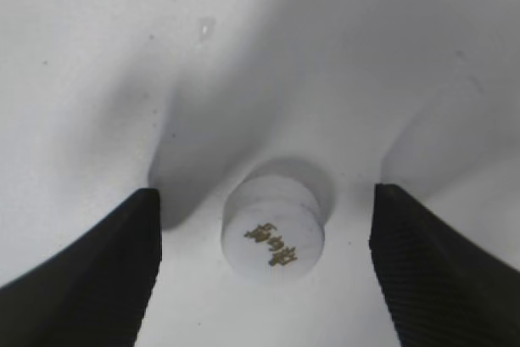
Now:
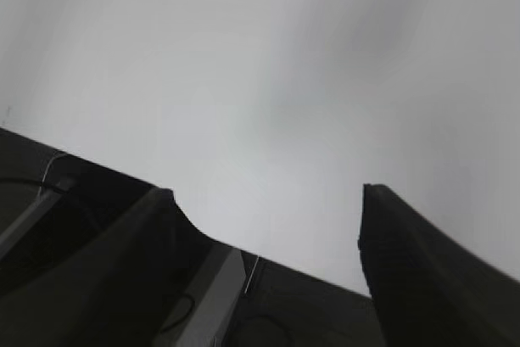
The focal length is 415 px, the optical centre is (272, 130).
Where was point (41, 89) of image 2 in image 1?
out of view
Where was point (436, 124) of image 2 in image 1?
out of view
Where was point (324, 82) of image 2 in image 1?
out of view
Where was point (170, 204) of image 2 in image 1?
on the gripper
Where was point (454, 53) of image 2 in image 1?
out of view
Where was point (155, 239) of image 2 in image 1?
on the gripper
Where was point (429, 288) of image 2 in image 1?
on the gripper
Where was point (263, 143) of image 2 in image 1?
out of view
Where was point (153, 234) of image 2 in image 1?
on the gripper
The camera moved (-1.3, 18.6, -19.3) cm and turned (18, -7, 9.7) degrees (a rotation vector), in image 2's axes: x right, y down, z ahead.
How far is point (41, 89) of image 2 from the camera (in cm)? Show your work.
Same point in image 1: out of view, so can't triangulate
Depth ≈ 32.0 cm
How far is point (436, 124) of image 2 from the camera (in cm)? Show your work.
Same point in image 1: out of view, so can't triangulate
Depth ≈ 30.0 cm
